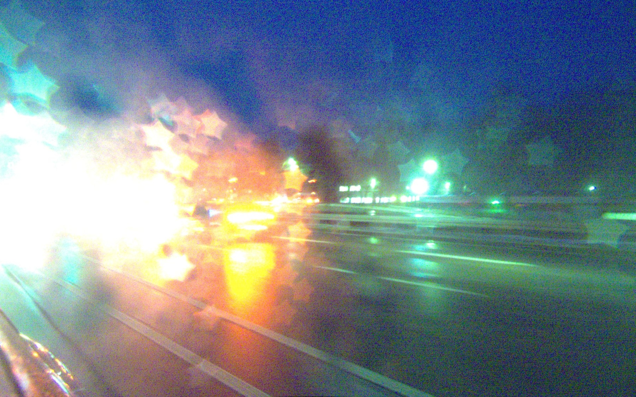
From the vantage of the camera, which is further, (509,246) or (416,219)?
(416,219)

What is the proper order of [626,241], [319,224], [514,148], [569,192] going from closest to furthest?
[626,241]
[319,224]
[514,148]
[569,192]

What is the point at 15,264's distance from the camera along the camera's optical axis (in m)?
8.21

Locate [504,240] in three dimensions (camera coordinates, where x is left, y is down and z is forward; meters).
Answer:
(-6.54, 1.42, 11.26)

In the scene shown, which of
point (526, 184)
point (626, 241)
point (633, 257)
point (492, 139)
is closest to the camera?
point (633, 257)

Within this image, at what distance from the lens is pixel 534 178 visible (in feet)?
124

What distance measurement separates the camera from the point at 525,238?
11451mm

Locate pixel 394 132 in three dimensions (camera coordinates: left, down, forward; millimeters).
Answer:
(-12855, -9982, 52304)

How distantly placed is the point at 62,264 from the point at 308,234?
8.96 metres

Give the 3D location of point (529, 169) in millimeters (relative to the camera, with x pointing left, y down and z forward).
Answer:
(-22455, -2848, 34356)

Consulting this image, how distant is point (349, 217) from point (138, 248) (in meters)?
9.05

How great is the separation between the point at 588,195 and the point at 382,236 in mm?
49531

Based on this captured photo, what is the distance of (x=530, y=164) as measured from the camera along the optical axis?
36855 millimetres

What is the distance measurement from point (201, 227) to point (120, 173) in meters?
39.7

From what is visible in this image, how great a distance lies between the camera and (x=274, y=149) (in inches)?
1655

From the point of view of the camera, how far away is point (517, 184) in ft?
128

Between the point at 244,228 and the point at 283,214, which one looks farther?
the point at 283,214

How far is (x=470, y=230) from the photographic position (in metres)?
12.1

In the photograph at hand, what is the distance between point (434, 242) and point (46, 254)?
487 inches

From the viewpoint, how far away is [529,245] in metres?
10.7

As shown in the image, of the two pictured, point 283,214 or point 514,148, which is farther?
point 514,148

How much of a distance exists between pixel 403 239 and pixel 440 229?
2.37 meters

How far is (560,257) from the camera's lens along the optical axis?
8.41m
